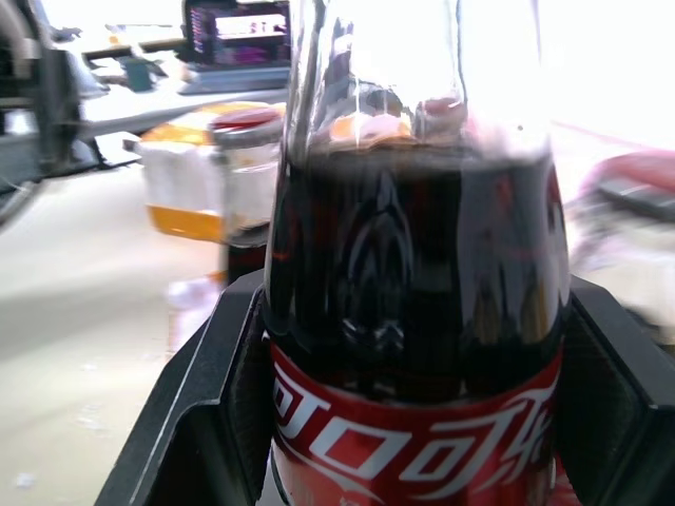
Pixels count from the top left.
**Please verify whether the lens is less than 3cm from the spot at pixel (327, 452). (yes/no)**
No

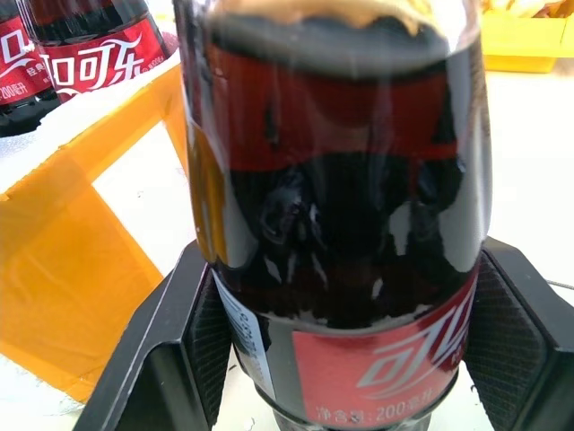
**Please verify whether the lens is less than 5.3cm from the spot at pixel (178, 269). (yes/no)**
No

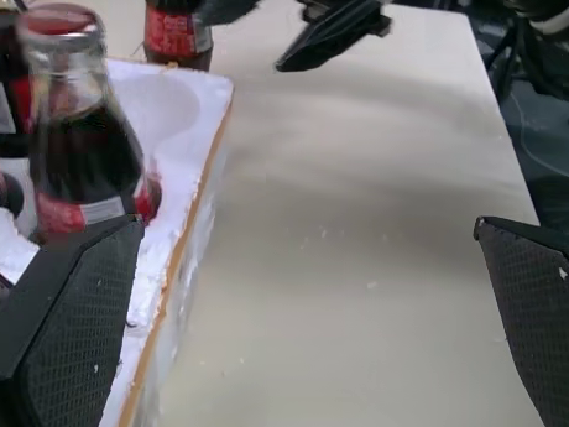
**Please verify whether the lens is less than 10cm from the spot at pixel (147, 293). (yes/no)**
No

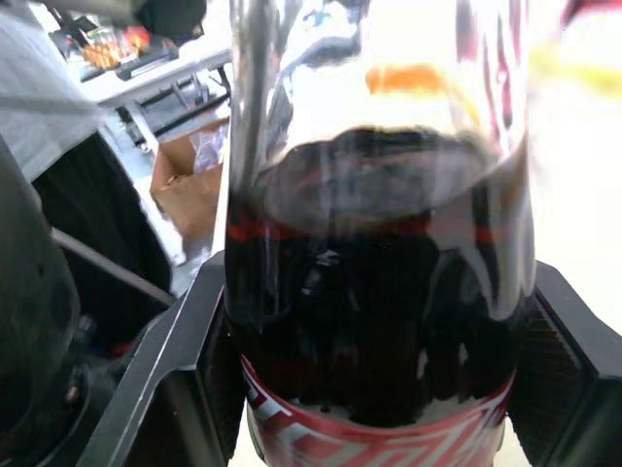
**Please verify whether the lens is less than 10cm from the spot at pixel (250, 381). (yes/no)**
Yes

